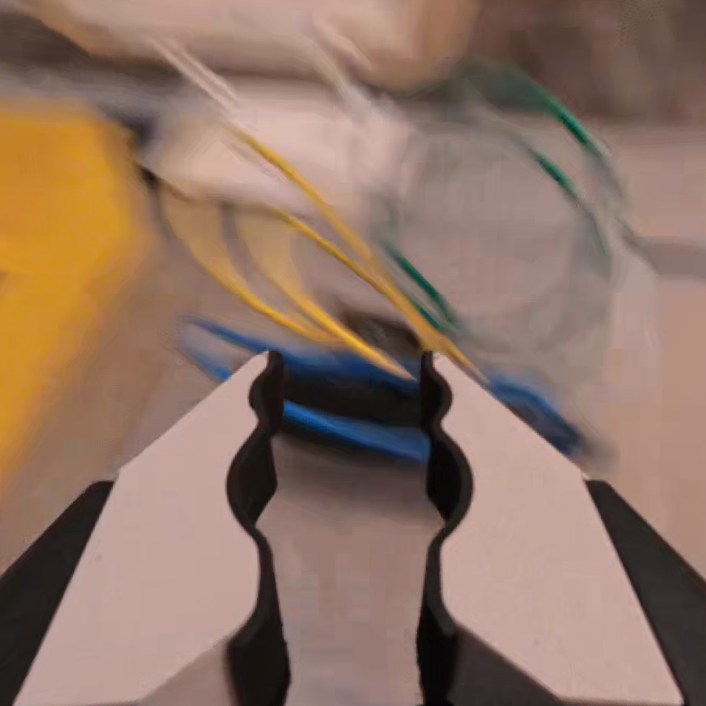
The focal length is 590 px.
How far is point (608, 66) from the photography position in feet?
7.085

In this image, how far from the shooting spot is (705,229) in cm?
50.2

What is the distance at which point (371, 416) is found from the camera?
13.04 inches

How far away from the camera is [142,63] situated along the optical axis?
7.801 ft

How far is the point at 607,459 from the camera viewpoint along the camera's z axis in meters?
0.368

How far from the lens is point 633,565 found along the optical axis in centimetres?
7.7

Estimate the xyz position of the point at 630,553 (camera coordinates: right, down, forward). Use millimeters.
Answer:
(38, 28, 79)

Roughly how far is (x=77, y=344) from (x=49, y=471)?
0.106m

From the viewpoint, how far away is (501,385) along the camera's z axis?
1.112 ft

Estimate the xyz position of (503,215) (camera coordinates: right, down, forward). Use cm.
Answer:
(13.2, -11.4, 52.9)

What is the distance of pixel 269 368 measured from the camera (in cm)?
13.0

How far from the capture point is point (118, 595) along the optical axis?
0.240ft

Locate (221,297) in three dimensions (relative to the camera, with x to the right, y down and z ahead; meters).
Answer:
(-0.105, -0.040, 0.487)
